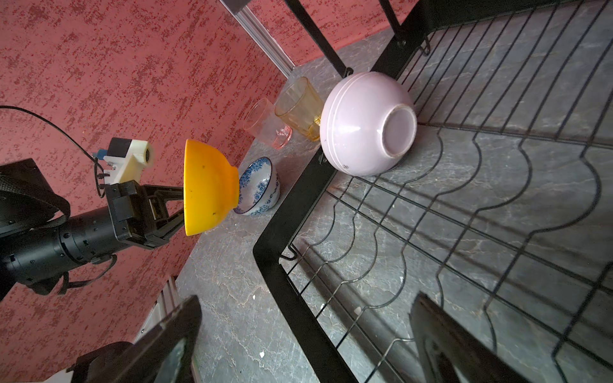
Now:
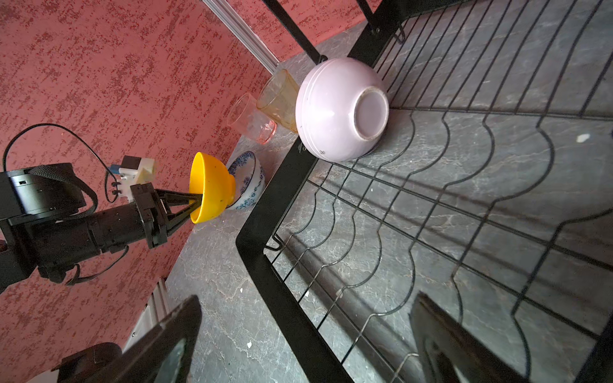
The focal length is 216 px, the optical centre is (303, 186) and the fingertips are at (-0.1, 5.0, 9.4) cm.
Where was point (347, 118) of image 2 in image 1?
[375, 134]
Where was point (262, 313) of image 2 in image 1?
[275, 323]
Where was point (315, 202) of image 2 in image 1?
[333, 214]
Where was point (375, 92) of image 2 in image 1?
[405, 110]
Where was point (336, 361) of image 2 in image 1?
[355, 380]
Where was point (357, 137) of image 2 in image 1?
[383, 154]
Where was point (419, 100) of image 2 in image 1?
[447, 117]
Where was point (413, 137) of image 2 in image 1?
[441, 155]
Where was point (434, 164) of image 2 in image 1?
[464, 186]
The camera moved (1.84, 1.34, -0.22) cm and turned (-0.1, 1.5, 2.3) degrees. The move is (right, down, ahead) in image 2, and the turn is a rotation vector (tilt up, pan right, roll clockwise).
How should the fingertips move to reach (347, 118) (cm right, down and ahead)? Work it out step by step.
Same point in image 1: (375, 134)
Lens distortion: small
Corrected for the turn = (375, 134) rotated by (0.1, -1.5, -2.3) degrees = (367, 131)
Disparity in x = 367 - 347 = 20 px
Pixels from centre = 367 - 303 = 64 px
Depth = (focal length * move right - pixels from centre * move ahead) / disparity = (216 * 1.84 - 64 * (-0.22)) / 20 = (397.44 - (-14.08)) / 20 = 411.52 / 20 = 20.6 cm
Right of the camera ≈ 4.3 cm
Down from the camera ≈ -6.1 cm
From the fingertips = (right, down, depth) - fingertips = (4.3, -6.1, 20.6) - (-0.1, 5.0, 9.4) = (4.4, -11.1, 11.2) cm
Between the fingers? no
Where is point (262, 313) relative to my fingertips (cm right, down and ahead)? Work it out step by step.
Same point in image 1: (275, 323)
Lens distortion: small
Corrected for the turn = (275, 323) rotated by (0.1, -1.5, -2.3) degrees = (275, 324)
Disparity in x = 275 - 262 = 13 px
Pixels from centre = 275 - 303 = -28 px
Depth = (focal length * move right - pixels from centre * move ahead) / disparity = (216 * 1.84 - (-28) * (-0.22)) / 13 = (397.44 - 6.16) / 13 = 391.28 / 13 = 30.1 cm
Right of the camera ≈ -5.7 cm
Down from the camera ≈ 16.6 cm
From the fingertips = (right, down, depth) - fingertips = (-5.7, 16.6, 30.1) - (-0.1, 5.0, 9.4) = (-5.6, 11.6, 20.7) cm
Between the fingers? no
